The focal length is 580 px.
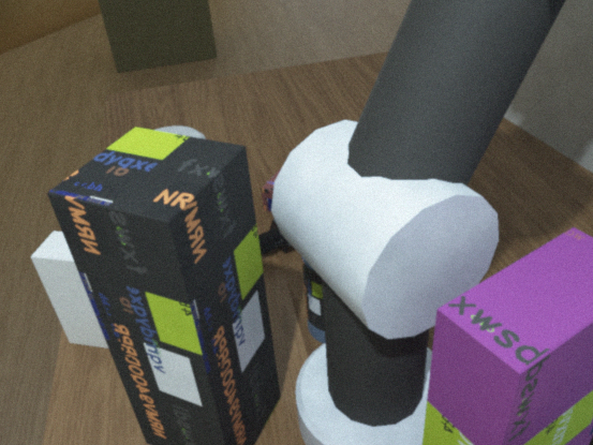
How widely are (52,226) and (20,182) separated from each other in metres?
0.402

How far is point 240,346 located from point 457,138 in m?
0.175

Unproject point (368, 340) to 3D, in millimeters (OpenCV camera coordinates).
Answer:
(39, 65, 318)

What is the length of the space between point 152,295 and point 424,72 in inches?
6.58

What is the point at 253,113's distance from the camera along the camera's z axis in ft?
2.667

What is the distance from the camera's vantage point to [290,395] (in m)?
0.429

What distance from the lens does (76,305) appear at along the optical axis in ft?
1.481

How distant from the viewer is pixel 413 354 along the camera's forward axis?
332 mm

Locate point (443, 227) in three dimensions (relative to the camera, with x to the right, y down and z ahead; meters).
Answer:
(0.066, 0.002, 0.262)

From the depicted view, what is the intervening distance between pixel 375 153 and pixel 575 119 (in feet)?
1.516

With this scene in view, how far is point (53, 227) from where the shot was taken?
210.4 cm

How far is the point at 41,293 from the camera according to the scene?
1.821m

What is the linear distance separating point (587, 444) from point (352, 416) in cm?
13.3

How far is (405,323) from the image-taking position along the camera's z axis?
0.287 m

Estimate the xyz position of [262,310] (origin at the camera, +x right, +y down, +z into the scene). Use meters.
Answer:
(-0.021, 0.055, 0.363)

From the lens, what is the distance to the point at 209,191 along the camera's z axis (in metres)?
0.277

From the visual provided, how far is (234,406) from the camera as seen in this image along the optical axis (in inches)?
13.91

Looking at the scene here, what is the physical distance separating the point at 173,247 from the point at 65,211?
0.203 ft
